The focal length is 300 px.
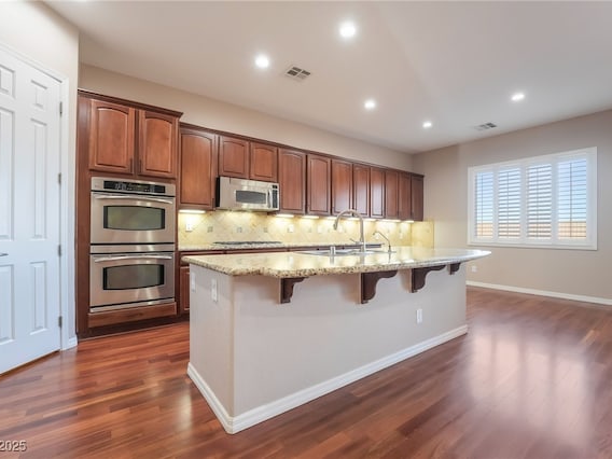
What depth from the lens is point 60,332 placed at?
8.83 ft

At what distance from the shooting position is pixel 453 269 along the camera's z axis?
3.00m

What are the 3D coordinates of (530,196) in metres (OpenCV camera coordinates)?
(4.01, -0.59, 5.26)

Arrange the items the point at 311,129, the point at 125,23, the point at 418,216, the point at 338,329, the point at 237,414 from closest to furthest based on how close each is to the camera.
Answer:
the point at 237,414 < the point at 338,329 < the point at 125,23 < the point at 311,129 < the point at 418,216

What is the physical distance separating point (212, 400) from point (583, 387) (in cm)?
255

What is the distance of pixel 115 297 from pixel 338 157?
157 inches

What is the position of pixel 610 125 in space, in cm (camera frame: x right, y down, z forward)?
(460, -157, 444)

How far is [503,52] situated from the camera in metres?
3.03

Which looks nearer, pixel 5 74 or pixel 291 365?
pixel 291 365

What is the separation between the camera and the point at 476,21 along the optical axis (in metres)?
2.60

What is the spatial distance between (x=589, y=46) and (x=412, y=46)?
1759 millimetres

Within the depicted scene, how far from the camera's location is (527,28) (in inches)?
105

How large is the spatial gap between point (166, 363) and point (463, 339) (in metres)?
2.80

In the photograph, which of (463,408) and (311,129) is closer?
(463,408)

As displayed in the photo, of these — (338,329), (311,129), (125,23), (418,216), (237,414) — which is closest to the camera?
(237,414)

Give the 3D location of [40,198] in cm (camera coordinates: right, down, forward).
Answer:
(-221, -26, 252)

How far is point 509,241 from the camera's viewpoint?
18.1 ft

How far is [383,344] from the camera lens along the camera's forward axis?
2386 mm

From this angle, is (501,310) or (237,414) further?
(501,310)

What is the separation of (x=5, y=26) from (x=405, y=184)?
626cm

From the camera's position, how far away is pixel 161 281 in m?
3.36

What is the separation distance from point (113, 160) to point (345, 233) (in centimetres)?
415

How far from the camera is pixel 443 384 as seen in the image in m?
2.14
